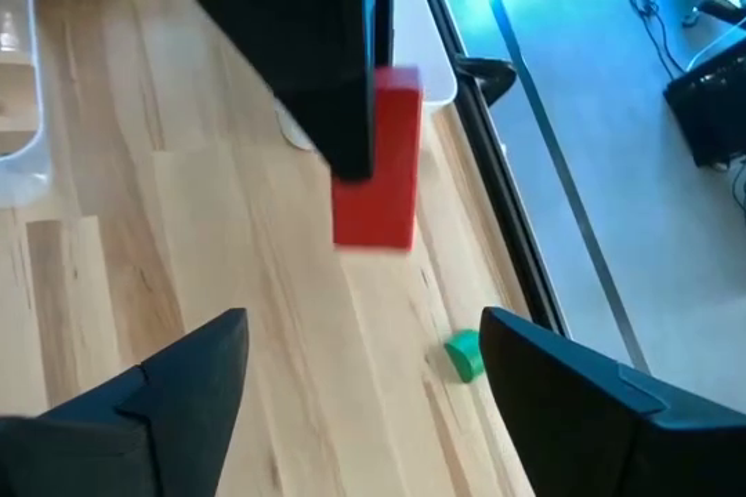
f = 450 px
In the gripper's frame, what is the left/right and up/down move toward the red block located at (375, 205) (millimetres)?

6 to the right and 16 up

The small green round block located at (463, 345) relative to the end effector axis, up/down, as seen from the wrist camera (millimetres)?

157 down

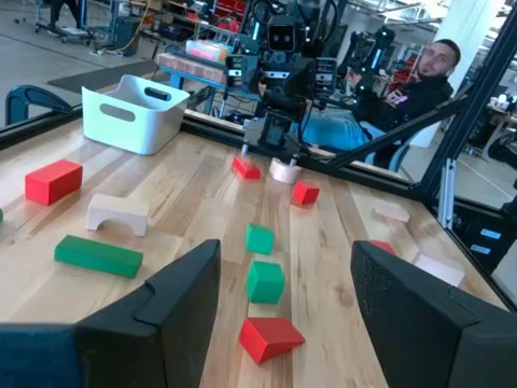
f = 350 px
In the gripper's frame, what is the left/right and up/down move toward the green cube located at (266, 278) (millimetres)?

5 to the left and 139 down

